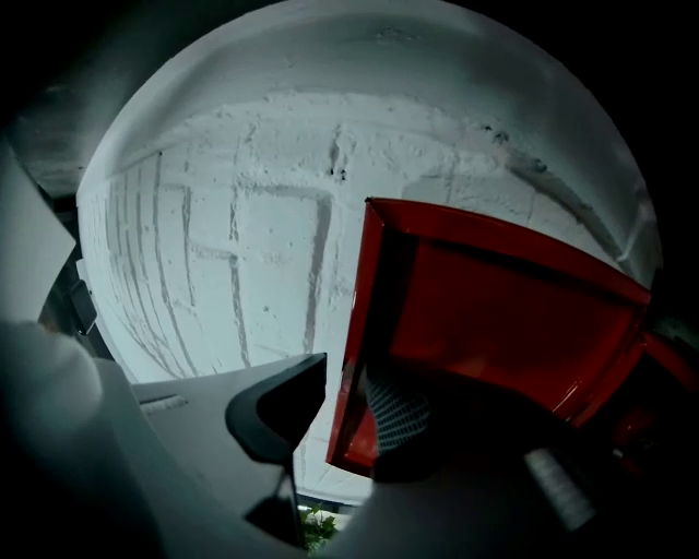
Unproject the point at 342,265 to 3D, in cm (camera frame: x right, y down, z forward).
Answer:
(-0.5, -0.7, 9.9)

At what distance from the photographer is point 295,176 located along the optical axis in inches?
3.32

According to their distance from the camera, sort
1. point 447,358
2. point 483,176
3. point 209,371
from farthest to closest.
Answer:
point 209,371
point 447,358
point 483,176

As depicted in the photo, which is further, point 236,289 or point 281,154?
point 236,289

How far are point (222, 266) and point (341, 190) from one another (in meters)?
0.10

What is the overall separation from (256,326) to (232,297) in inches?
1.21

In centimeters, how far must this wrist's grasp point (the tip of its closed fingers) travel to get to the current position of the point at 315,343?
2.5

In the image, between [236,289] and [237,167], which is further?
[236,289]

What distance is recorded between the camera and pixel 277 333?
0.12 metres

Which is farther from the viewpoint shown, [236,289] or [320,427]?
[320,427]

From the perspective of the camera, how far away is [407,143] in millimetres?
73

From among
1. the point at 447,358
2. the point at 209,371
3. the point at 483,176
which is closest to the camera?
the point at 483,176

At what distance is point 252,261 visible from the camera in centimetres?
10.3

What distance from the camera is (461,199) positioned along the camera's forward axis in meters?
0.08

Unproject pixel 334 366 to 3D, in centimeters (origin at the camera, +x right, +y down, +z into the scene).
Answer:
(-1.3, 7.4, 12.6)

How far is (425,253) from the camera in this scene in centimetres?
8.4

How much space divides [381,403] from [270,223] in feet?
0.41

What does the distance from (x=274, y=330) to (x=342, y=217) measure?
98 mm

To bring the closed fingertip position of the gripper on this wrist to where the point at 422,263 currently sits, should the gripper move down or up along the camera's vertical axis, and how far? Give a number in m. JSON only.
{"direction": "up", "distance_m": 0.060}

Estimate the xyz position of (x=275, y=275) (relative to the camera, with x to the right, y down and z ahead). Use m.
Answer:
(-0.051, -0.001, 0.105)

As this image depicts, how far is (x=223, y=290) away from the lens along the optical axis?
0.11 meters

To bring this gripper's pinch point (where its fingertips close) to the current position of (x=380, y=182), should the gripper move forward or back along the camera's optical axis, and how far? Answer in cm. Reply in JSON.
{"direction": "back", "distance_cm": 2.5}

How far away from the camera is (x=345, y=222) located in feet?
0.30

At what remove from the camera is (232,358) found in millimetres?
139

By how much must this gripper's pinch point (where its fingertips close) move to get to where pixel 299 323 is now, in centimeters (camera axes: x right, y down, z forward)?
(-3.0, -1.9, 0.9)

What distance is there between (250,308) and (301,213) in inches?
3.26

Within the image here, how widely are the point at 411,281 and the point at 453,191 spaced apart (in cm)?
5.7
